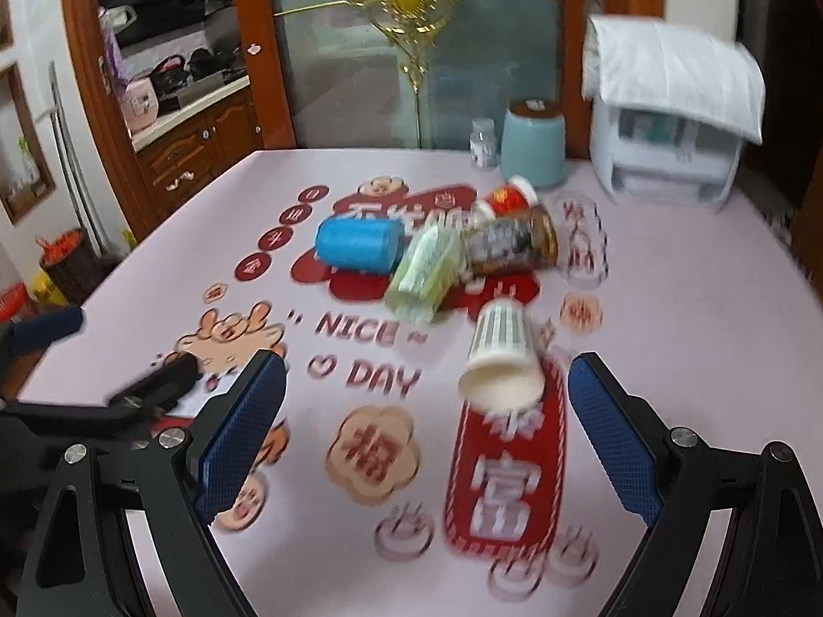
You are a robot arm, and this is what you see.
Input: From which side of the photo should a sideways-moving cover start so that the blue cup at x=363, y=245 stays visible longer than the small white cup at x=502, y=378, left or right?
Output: right
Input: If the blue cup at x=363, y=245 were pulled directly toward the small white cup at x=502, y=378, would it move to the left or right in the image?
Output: right
